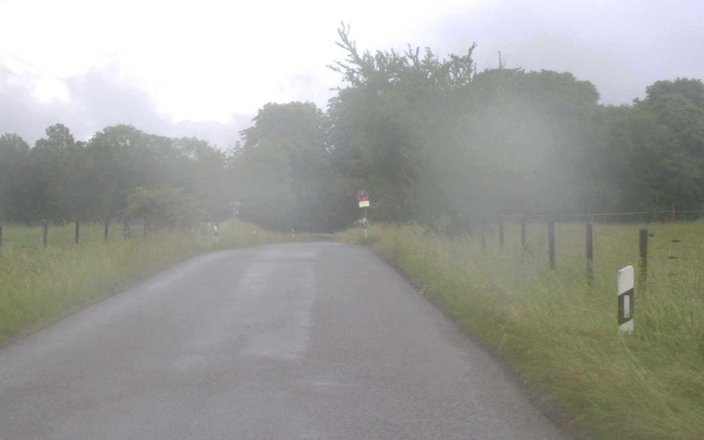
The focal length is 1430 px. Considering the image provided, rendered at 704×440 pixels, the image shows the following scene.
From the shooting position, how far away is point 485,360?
13.8 m

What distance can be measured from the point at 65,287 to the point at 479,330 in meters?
7.21

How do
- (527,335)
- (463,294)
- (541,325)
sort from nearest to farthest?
1. (541,325)
2. (527,335)
3. (463,294)

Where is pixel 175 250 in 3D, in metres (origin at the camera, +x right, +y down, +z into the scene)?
(-4.42, 0.77, 35.86)

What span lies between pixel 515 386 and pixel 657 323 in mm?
1259

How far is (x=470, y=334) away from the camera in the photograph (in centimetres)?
1646

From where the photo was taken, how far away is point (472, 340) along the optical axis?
1582 cm

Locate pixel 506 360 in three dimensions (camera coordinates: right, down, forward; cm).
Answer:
(153, 138, 1423)

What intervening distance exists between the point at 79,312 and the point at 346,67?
39784 mm

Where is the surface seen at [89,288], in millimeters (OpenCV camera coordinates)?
(-4143, 1076, 22544)

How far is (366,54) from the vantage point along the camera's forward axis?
184ft

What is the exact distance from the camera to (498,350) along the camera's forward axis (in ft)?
50.9

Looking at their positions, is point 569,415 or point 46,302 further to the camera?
point 46,302

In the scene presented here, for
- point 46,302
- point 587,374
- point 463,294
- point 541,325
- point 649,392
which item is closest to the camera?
point 649,392

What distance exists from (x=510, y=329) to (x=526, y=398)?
17.8 ft

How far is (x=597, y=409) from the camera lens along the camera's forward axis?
9.21 metres

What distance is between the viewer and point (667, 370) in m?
10.5

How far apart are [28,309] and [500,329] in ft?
19.5

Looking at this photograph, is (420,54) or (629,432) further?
(420,54)

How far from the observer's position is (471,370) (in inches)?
503

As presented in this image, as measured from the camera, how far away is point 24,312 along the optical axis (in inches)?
709

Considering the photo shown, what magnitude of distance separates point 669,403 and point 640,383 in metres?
0.21

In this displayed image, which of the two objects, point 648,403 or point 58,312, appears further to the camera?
point 58,312
